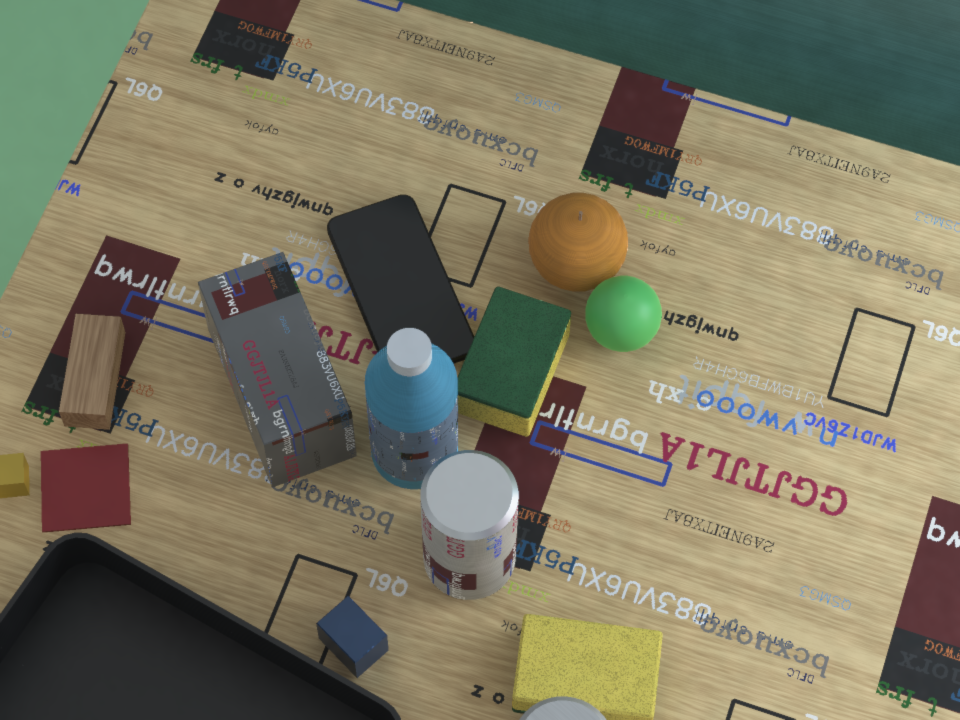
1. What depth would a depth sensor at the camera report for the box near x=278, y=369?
1.6 m.
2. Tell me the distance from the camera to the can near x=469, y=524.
1.5 m.
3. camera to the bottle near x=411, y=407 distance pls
1.6 m.
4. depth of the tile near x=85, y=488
1.7 m.
